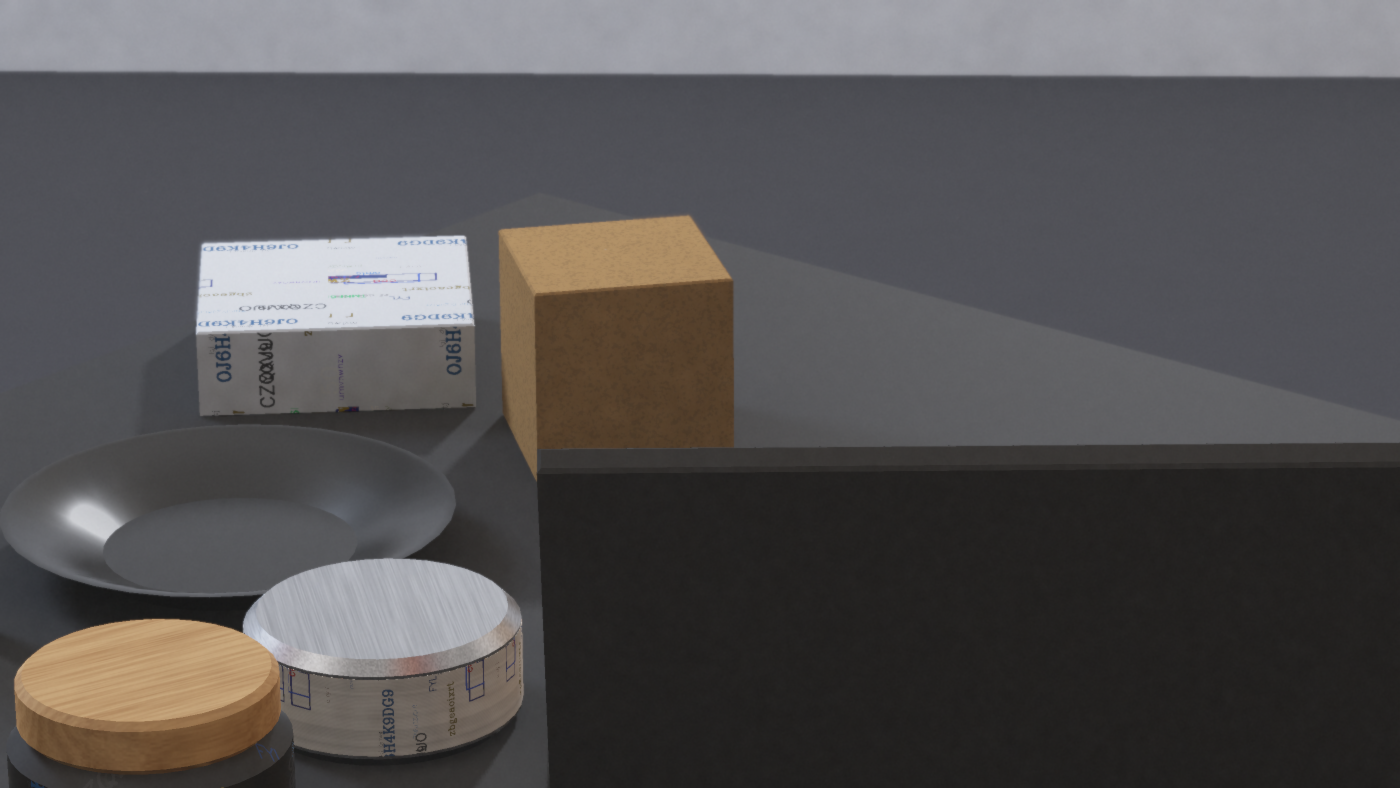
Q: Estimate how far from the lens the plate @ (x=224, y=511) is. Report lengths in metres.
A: It's roughly 1.58 m from the lens.
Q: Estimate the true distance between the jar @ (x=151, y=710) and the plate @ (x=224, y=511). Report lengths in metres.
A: Just about 0.38 m.
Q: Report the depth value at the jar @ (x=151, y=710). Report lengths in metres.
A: Somewhere near 1.20 m.
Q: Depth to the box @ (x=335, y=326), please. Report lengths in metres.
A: The camera is 1.67 m from the box @ (x=335, y=326).
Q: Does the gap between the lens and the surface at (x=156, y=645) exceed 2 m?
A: No
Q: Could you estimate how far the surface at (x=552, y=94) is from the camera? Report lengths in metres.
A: It's roughly 4.85 m from the lens.
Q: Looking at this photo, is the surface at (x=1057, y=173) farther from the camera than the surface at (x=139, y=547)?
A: Yes
